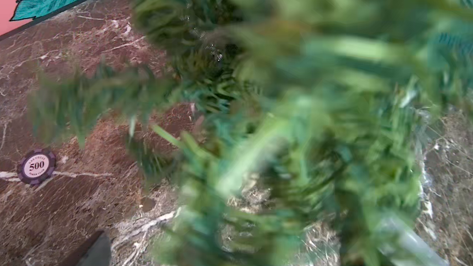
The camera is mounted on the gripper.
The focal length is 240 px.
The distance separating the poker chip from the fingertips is 30 cm.
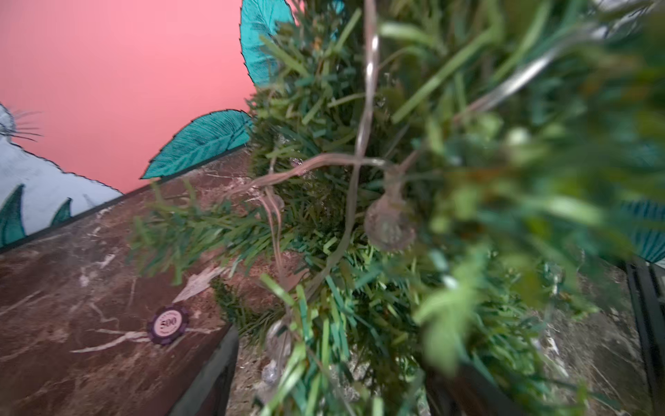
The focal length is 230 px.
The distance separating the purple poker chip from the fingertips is 26 cm.
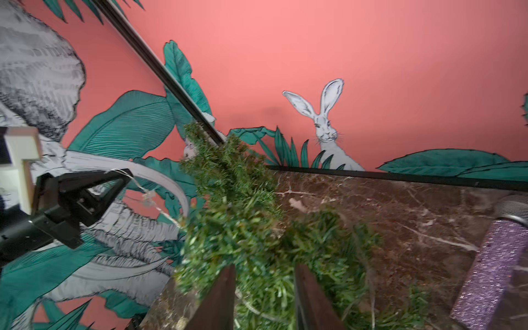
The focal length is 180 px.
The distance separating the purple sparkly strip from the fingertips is 40 cm.
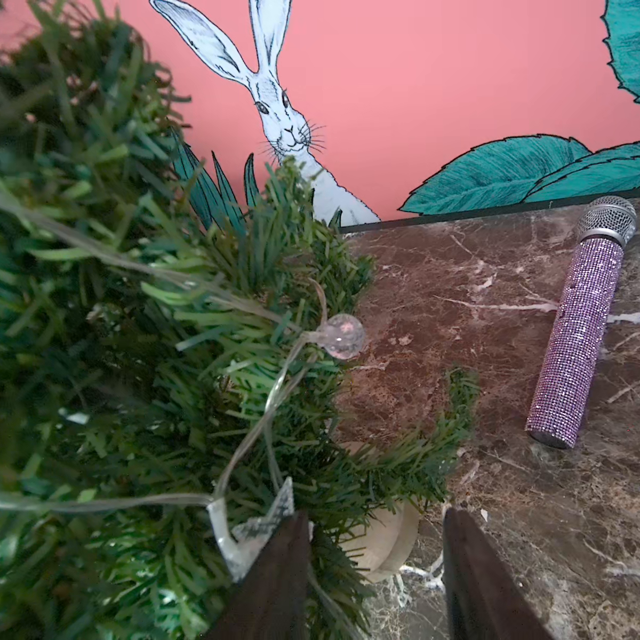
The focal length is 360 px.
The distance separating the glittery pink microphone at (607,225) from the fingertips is 35 cm.
